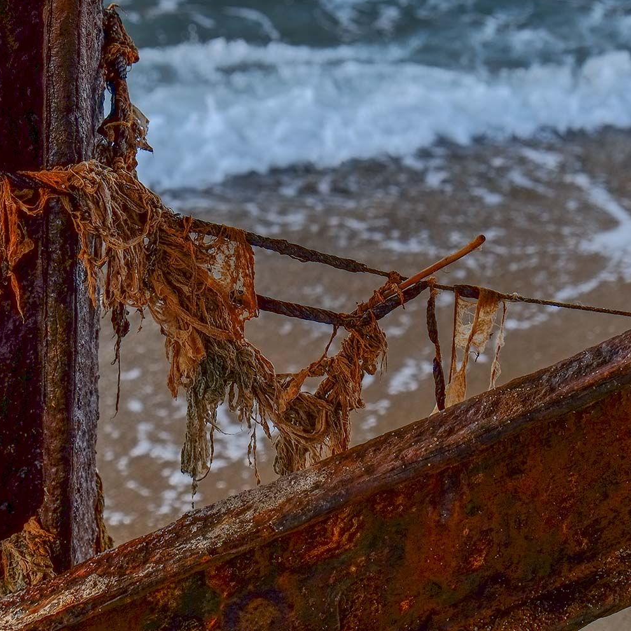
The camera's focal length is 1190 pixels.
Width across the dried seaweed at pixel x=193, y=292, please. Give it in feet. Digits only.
0.8
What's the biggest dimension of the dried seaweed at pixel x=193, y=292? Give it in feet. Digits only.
1.9
